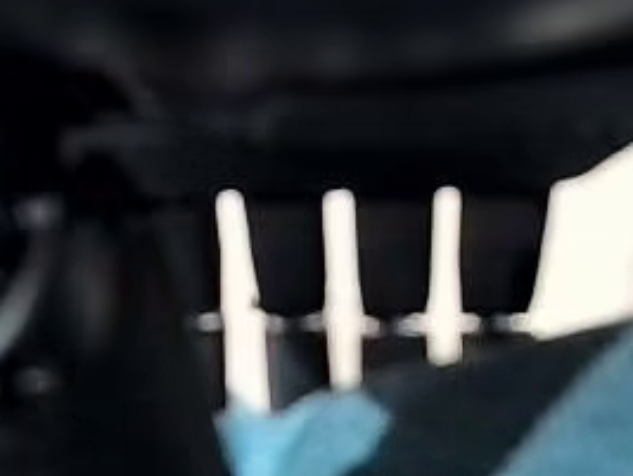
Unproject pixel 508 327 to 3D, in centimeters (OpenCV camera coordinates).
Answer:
(3.8, 1.8, 13.8)

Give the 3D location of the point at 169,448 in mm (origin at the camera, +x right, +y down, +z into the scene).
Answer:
(-14, 20, 68)

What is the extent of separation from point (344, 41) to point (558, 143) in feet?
0.099

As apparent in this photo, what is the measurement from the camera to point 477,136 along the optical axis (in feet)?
0.241

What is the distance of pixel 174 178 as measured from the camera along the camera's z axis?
0.236 ft

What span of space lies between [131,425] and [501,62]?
0.046m

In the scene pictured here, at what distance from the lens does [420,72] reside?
0.207 feet

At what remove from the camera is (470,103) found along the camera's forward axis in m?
0.068

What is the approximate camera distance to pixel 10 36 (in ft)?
0.177

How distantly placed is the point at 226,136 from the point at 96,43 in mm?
15

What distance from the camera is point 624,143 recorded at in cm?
7.8

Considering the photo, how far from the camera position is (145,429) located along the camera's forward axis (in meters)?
0.065

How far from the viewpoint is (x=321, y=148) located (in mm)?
73

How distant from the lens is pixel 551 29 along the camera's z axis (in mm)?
59

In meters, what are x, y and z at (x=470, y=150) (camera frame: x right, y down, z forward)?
(0.016, -0.009, 0.075)

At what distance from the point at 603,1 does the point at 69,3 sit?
4.0cm

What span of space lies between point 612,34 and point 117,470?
2.26 inches

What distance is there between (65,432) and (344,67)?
1.50 inches
